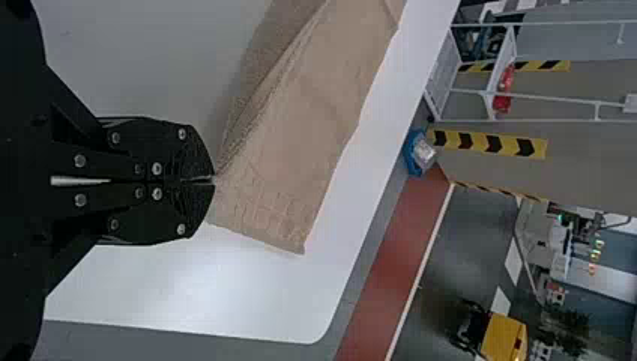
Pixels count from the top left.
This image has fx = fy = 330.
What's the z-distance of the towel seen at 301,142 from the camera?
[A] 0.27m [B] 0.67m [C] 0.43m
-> [C]
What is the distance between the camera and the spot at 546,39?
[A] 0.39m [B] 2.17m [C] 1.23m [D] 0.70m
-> [B]
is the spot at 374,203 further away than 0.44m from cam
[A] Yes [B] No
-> [A]
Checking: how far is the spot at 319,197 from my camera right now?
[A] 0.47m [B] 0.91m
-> [A]
